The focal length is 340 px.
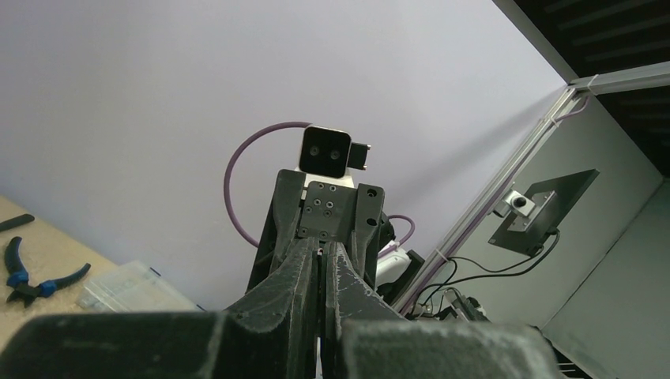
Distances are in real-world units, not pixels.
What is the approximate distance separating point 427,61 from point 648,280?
306.6 centimetres

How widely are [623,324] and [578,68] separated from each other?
1.963m

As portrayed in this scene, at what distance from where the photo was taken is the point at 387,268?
506mm

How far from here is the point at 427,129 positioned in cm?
75.7

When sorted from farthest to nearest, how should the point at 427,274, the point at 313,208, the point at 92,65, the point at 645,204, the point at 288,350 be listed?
the point at 645,204 → the point at 427,274 → the point at 92,65 → the point at 313,208 → the point at 288,350

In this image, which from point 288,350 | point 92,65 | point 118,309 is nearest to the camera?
point 288,350

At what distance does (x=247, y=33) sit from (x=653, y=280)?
3.381 metres

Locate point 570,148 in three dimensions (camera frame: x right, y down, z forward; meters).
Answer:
(1.827, -0.353, 2.674)

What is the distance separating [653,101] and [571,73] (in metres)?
0.632

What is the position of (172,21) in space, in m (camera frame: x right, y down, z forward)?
(-0.326, -0.331, 0.653)

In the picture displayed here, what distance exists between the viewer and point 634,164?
9.216 ft

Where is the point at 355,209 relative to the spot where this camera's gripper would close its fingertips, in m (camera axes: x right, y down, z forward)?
(0.020, -0.011, 0.107)

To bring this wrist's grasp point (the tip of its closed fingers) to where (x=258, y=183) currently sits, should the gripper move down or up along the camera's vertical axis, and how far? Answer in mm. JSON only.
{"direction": "up", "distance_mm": 43}

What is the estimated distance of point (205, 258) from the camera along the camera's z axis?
2.437 ft

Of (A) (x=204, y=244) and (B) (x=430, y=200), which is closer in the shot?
(A) (x=204, y=244)

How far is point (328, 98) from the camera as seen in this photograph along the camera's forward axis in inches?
28.20

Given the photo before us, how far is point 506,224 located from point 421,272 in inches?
11.00

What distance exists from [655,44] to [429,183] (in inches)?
90.88

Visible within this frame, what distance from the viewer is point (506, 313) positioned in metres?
2.861

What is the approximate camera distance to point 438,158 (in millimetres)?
773

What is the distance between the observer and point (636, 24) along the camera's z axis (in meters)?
2.022

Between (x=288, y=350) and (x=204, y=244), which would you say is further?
(x=204, y=244)

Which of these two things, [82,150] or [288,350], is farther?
[82,150]

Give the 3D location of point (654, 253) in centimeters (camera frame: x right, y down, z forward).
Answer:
(252.4, 48.8, 269.8)

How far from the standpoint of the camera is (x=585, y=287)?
292.3cm

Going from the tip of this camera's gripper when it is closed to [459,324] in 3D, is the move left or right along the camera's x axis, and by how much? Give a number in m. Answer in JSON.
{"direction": "right", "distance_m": 0.020}

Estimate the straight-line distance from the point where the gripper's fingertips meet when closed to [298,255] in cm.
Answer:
3.1
